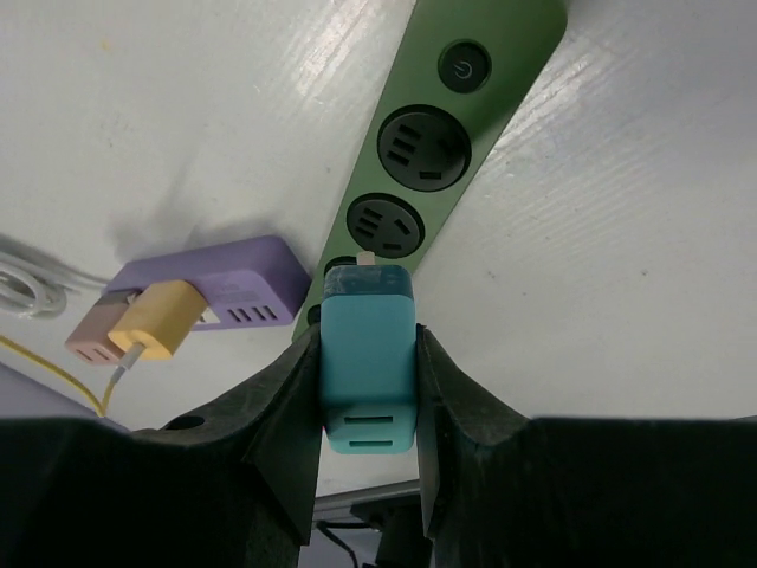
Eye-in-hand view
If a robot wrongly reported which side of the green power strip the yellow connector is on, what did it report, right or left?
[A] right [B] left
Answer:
A
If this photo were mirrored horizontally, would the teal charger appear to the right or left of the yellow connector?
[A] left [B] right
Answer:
A
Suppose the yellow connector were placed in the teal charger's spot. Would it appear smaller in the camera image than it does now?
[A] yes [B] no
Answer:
B
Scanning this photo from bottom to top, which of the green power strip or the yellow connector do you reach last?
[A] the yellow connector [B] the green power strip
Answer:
B
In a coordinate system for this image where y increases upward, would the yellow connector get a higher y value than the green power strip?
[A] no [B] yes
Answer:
A
